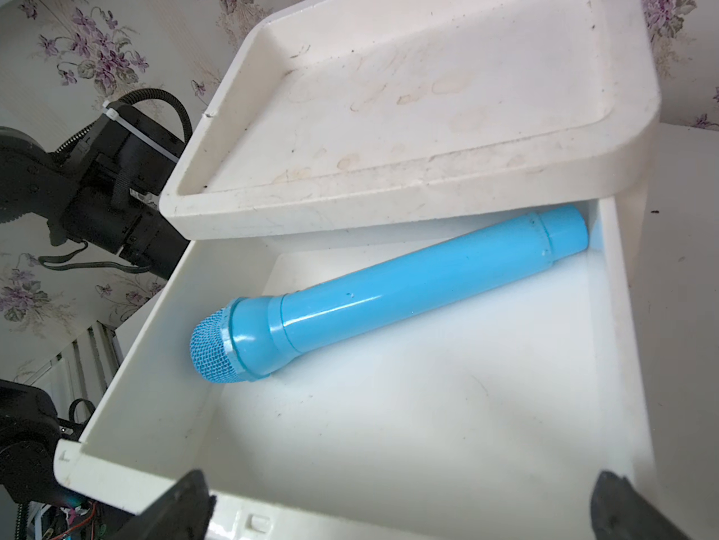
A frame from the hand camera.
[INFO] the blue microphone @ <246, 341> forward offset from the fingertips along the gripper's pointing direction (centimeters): 11
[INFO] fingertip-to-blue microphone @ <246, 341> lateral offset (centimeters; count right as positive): -8
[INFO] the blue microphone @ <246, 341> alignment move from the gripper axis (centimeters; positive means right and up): (-8, -4)
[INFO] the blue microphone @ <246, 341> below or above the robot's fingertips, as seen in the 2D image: above
